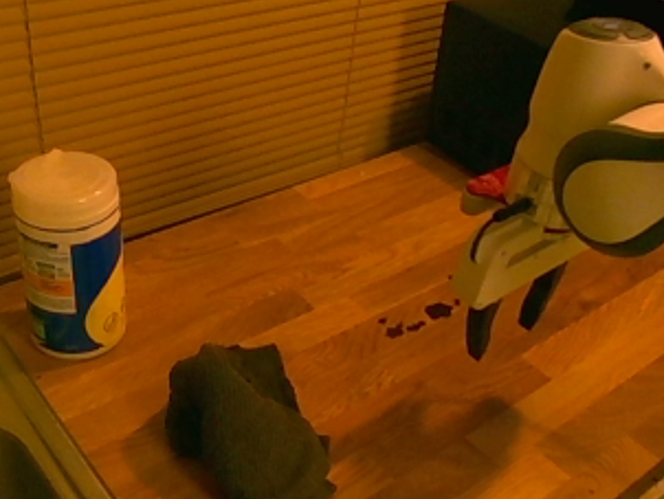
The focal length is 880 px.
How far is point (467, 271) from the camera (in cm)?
78.8
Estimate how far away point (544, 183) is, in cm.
76.3
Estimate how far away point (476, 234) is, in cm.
77.7
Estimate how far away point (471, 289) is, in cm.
78.8
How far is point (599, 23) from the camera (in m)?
0.72
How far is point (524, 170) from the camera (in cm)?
77.7
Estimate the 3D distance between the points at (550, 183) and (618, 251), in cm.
12.7
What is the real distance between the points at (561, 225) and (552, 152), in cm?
7.0
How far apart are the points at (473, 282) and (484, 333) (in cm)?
9.6
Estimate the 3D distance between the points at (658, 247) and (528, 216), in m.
0.17
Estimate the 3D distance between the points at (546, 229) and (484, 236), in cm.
7.4
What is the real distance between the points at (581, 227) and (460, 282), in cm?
16.7
